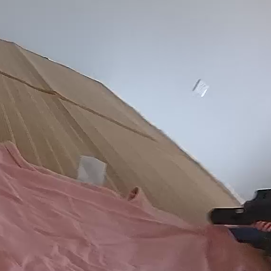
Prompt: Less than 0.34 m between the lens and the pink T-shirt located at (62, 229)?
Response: Yep.

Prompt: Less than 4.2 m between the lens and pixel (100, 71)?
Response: Yep.

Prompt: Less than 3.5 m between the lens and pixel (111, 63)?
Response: Yep.

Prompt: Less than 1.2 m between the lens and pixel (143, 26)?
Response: Nope.

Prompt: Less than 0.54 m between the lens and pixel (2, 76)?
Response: Nope.

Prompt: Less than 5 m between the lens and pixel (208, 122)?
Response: Yep.

